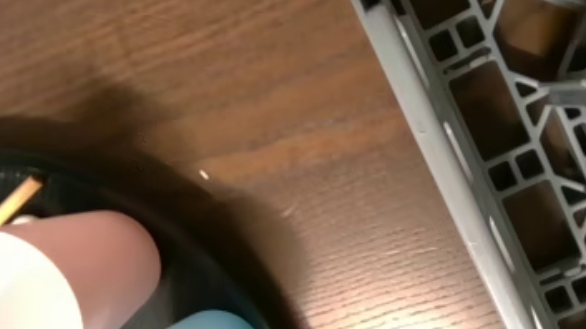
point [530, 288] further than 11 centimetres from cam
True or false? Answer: true
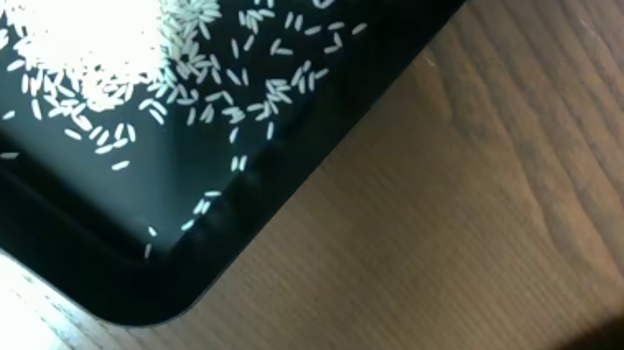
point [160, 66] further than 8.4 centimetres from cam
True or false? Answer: true
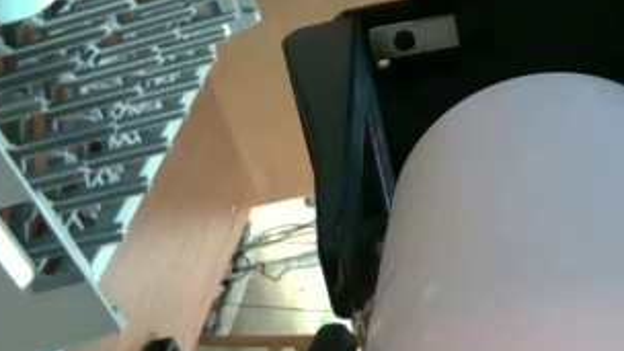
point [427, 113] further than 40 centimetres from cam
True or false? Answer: false
